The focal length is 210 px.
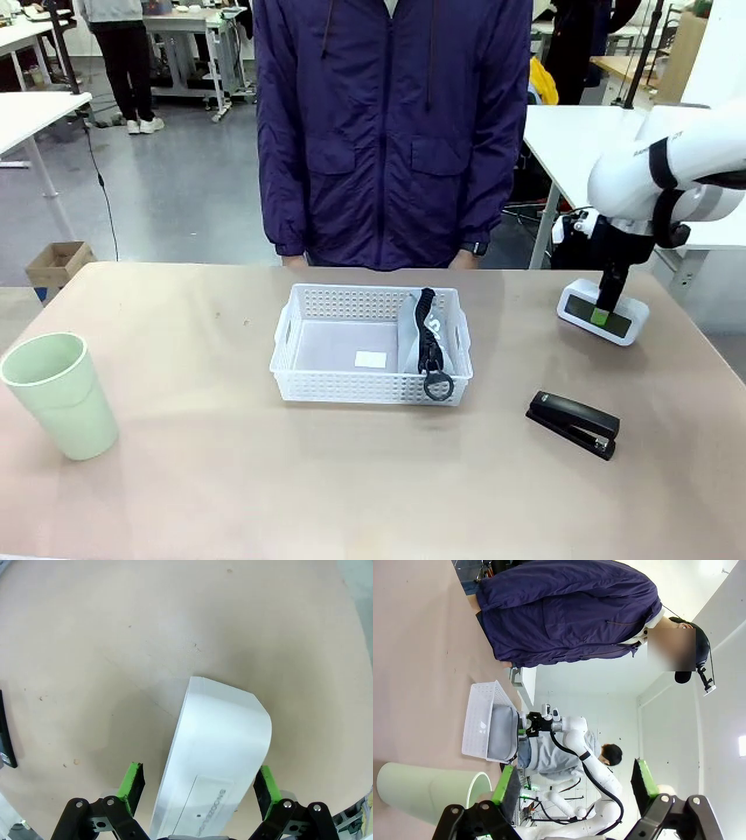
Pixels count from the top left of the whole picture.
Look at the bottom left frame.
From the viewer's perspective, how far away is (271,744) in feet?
0.540

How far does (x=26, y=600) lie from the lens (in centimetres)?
15.8

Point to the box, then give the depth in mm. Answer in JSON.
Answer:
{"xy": [218, 747], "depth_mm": 92}

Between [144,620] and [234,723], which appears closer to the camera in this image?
[234,723]

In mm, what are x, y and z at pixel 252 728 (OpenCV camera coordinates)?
(31, 10, 92)

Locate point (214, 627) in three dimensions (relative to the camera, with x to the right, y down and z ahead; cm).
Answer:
(2.2, -5.6, 14.3)

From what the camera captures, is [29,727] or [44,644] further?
[29,727]

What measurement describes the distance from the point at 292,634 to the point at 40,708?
0.250 m

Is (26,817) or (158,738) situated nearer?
(158,738)

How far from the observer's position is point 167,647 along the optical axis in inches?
6.05

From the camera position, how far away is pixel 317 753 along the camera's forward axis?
0.159 meters

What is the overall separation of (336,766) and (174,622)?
7.64 inches

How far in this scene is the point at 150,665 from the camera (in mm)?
161

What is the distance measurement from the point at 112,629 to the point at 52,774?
0.206 meters

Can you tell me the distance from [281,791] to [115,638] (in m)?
0.158

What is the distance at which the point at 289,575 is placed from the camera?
120 millimetres

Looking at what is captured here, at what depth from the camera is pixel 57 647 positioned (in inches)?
6.68

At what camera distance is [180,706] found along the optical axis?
16.8 cm
